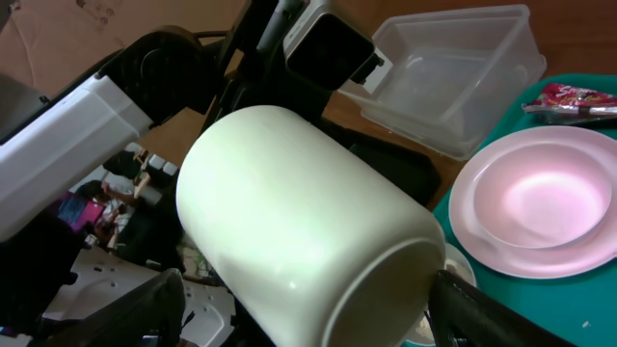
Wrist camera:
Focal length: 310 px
<question>Check whether the distance from the camera to the white-pink plate near (535, 206) exceeds 20 inches.</question>
<answer>no</answer>
<question>Give the depth of the surface at (174, 32) relative to the camera. (in inches) Digits only.</question>
<answer>8.9</answer>
<question>What distance separates the surface at (498, 297) from the camera? (in inches) Digits only.</question>
<answer>13.4</answer>
<question>ok so the surface at (271, 271) and the surface at (475, 86), which one is further away from the camera in this shot</question>
<answer>surface at (475, 86)</answer>
<question>Looking at this photo, what's the depth of the surface at (210, 172)? (in inches) Digits only.</question>
<answer>4.0</answer>
